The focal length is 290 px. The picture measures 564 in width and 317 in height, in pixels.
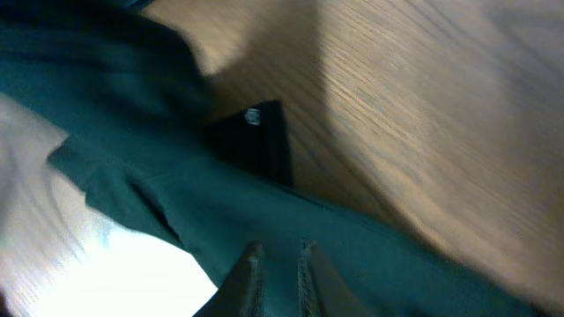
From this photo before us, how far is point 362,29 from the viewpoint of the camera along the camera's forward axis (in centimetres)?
32.2

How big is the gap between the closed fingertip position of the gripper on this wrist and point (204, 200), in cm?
21.5

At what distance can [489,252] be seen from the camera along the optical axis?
0.28m

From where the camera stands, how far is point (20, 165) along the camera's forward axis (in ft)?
1.23

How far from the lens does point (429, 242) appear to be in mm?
294

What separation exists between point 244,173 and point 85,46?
191mm

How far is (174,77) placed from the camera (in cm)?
30.9

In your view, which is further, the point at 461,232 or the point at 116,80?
the point at 461,232

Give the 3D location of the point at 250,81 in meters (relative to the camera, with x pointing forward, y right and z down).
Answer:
(0.336, -0.034, -0.089)

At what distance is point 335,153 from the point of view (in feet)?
1.03

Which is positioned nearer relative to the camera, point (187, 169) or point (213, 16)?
point (187, 169)

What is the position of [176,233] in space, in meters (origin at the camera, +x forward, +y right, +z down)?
(0.311, -0.112, 0.084)

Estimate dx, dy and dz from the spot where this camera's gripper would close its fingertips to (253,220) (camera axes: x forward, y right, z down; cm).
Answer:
(20.3, -2.7, 3.1)

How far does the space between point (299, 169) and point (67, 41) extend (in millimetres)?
248

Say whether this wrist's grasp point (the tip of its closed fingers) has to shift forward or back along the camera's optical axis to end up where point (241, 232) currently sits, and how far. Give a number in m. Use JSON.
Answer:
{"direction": "forward", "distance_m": 0.201}

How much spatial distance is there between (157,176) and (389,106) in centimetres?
25.6

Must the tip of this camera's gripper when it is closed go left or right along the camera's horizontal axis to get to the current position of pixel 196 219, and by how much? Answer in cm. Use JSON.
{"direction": "left", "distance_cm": 8.6}

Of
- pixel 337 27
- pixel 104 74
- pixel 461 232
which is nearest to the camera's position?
pixel 104 74

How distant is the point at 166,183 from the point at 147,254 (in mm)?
107

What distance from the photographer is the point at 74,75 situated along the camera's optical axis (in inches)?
9.81

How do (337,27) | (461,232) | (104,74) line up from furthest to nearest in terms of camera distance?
(337,27) → (461,232) → (104,74)

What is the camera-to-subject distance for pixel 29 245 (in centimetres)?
36.3

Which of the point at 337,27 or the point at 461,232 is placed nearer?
the point at 461,232

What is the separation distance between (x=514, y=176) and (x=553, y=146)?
1.88 inches

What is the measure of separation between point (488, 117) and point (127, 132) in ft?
1.18

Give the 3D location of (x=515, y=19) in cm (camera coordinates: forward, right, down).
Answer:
(29.8, 24.9, -14.5)

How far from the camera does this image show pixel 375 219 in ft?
0.99
